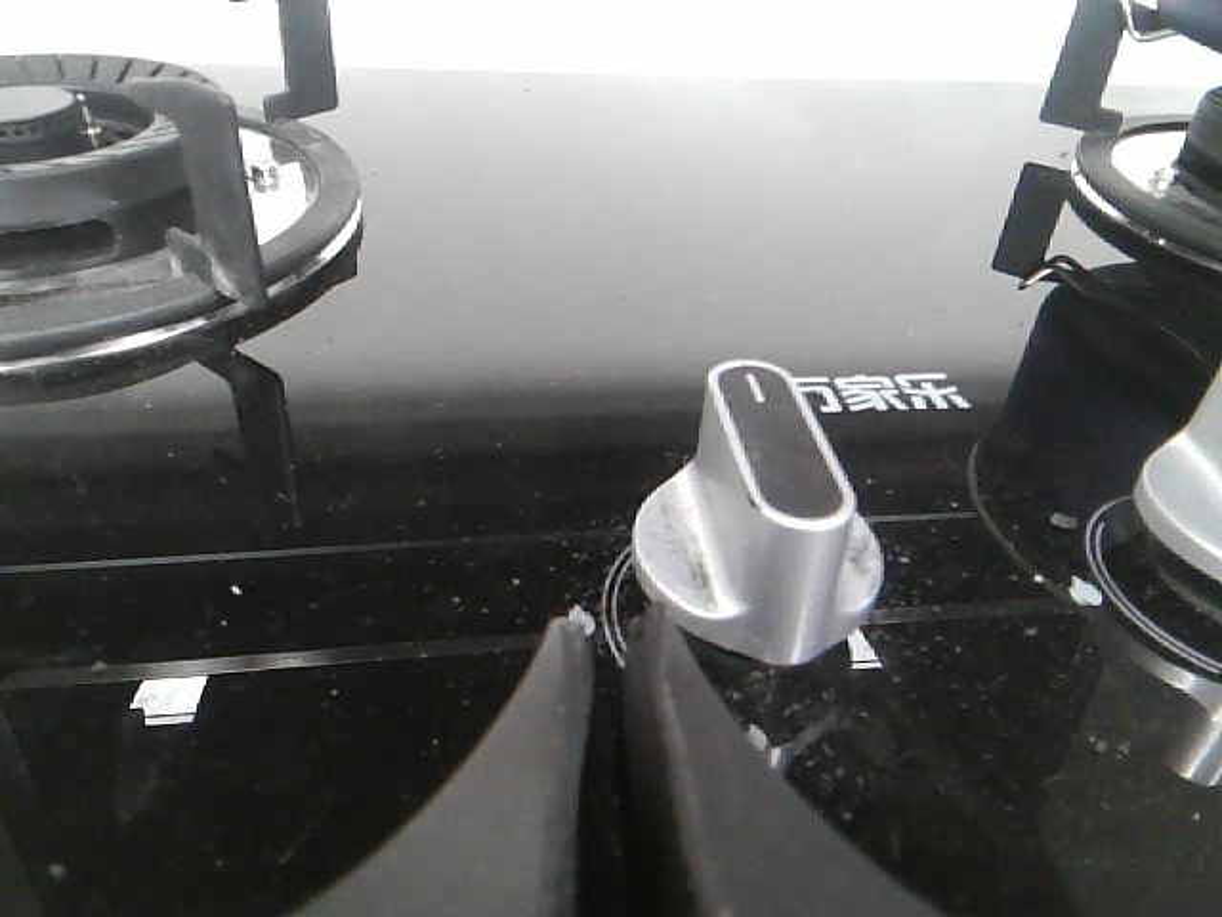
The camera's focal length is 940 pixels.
**Question:** Can the hand, opened 0.084m, get around the silver control knob at (757, 553)? True or false?
**Answer:** True.

**Question:** Along the viewing direction, how far away is the silver control knob at (757, 553)? No need to be exact.
**Answer:** Maybe 0.14m.

